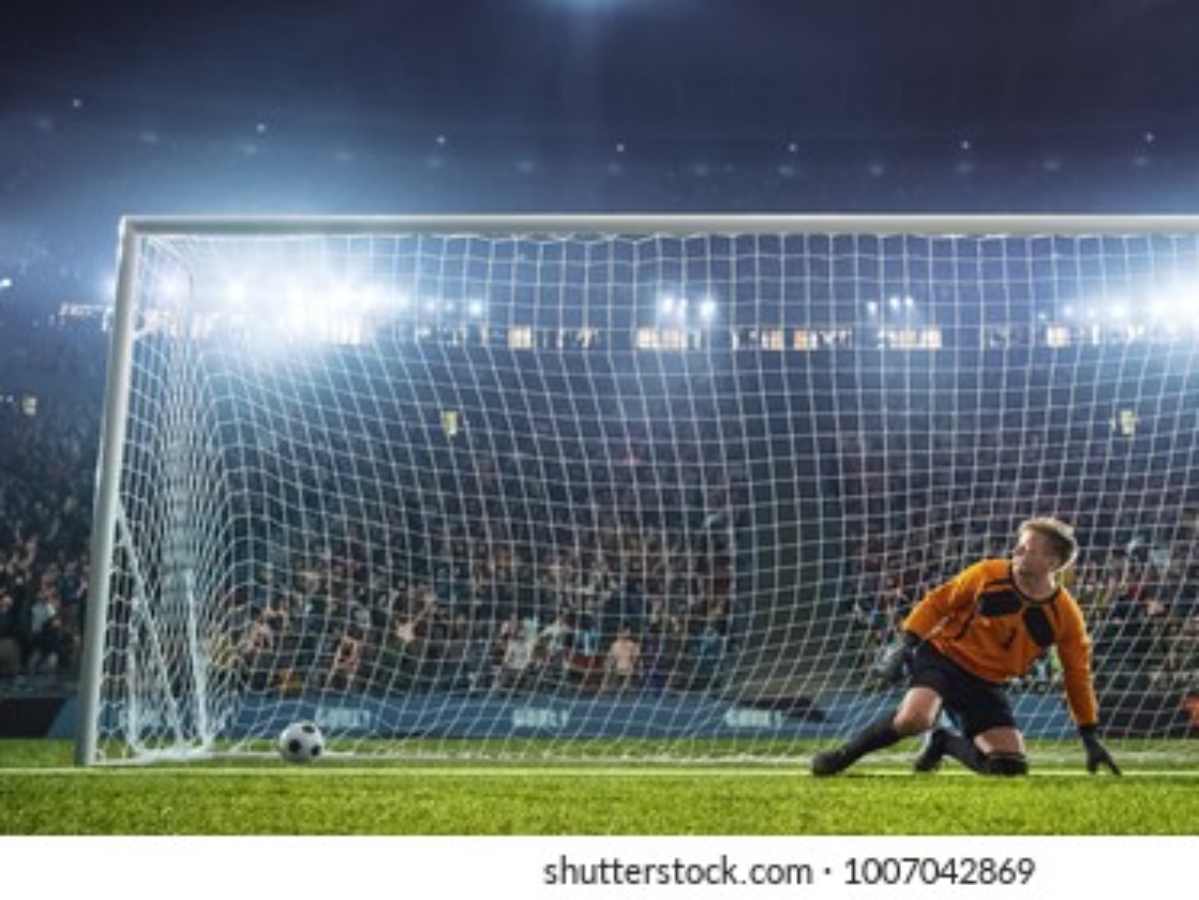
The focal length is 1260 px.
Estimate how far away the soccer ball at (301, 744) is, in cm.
693.8
